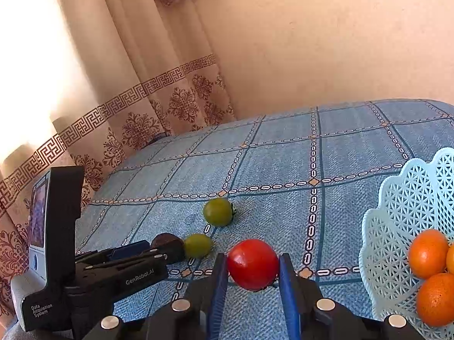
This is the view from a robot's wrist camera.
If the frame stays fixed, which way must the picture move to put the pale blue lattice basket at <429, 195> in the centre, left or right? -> left
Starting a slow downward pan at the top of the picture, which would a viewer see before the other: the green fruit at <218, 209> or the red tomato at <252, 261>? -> the green fruit
